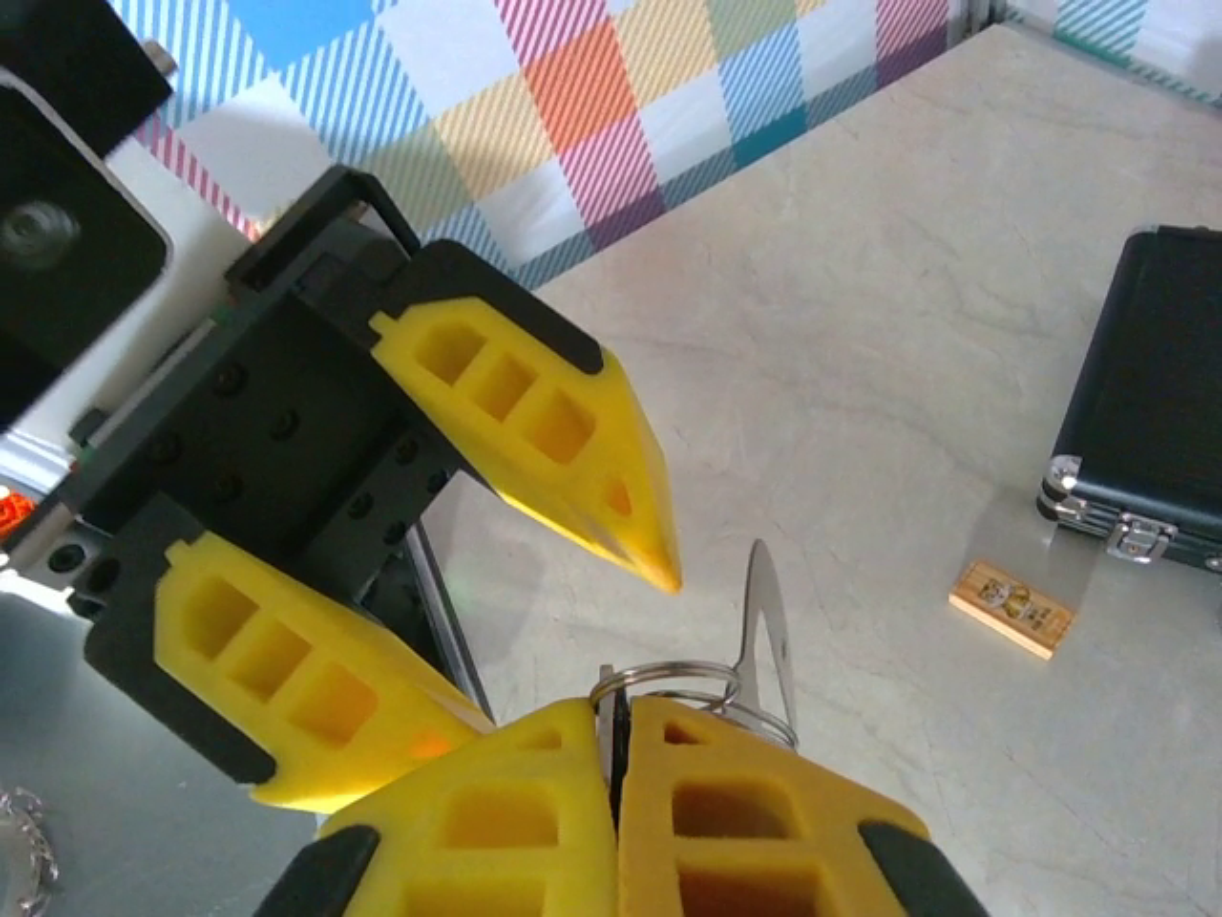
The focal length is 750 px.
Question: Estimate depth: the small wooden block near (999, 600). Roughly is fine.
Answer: 17 inches

